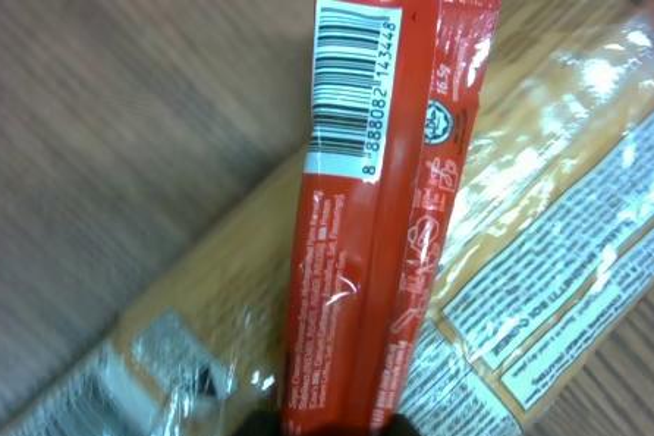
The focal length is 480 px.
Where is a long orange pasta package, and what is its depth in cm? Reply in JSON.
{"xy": [401, 49], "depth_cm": 7.6}
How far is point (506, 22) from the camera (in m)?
0.10
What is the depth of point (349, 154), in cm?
7.7
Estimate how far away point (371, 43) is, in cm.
7.6
